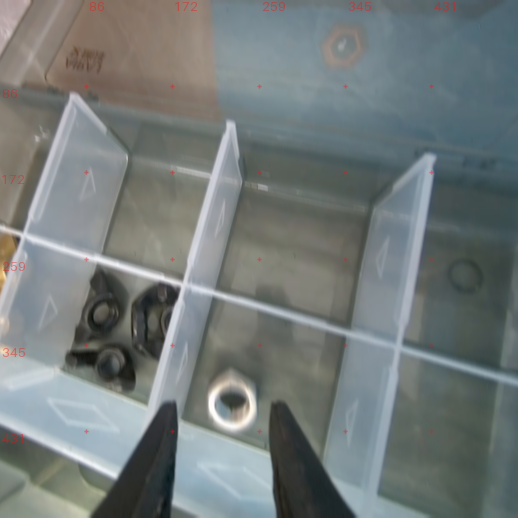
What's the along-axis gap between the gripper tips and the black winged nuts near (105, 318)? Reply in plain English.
7 cm from the fingertips.
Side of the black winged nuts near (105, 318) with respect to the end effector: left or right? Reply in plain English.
Looks like left.
